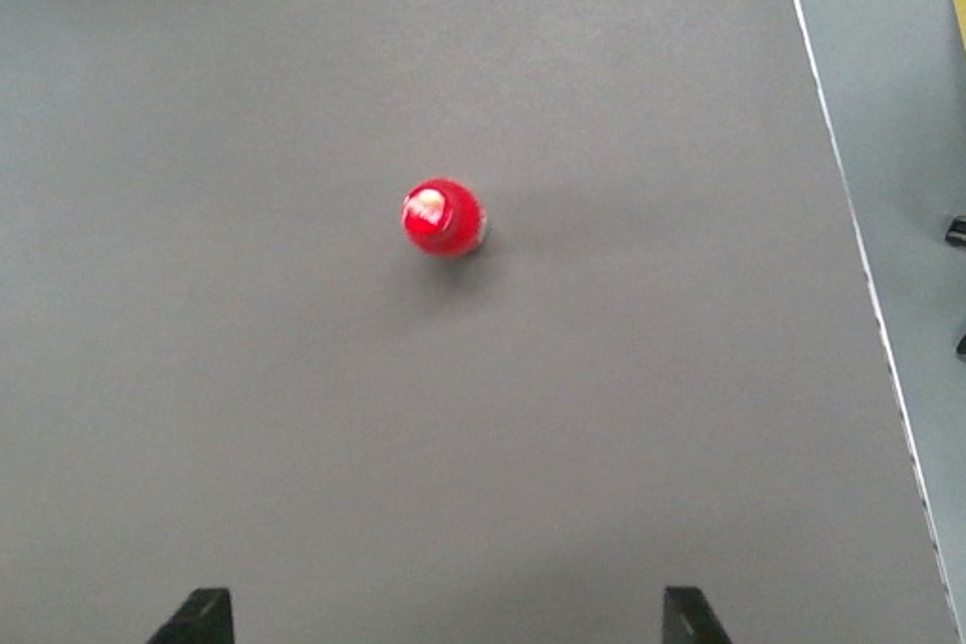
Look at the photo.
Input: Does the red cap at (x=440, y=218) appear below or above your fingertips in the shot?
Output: above
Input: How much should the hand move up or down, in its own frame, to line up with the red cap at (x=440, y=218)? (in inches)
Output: 3.7 inches up
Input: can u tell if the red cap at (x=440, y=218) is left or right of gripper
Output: left
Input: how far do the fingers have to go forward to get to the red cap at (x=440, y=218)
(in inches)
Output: roughly 12.0 inches
